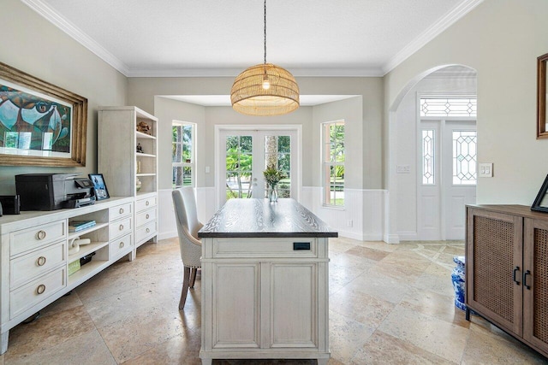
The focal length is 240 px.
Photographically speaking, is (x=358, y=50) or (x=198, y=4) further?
(x=358, y=50)

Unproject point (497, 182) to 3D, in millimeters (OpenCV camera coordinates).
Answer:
(1859, 0, 2035)

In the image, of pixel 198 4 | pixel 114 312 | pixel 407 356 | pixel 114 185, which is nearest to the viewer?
pixel 407 356

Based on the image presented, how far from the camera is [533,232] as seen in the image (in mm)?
1417

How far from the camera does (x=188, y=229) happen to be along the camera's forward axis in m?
2.08

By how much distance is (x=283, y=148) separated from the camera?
484 centimetres

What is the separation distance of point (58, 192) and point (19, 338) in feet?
3.51

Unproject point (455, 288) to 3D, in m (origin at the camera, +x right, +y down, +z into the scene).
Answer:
(1.55, 0.91, 2.09)

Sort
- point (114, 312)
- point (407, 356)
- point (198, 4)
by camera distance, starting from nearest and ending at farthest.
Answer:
point (407, 356) → point (114, 312) → point (198, 4)

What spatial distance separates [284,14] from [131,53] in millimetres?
2238

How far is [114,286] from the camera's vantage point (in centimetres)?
246

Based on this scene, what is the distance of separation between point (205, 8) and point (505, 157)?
301 centimetres

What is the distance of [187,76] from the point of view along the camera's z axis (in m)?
3.93

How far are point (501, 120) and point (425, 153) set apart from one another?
6.85 feet

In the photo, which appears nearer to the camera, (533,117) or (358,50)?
(533,117)

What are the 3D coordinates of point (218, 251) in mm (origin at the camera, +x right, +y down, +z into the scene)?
(-312, 391, 1378)

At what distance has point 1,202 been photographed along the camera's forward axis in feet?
5.86

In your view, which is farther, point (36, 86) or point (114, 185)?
point (114, 185)

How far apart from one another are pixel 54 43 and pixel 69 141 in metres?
1.02

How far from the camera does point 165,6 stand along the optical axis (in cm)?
240

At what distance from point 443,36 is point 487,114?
1.18m

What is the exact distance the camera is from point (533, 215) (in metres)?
1.42

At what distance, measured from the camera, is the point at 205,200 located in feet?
15.4
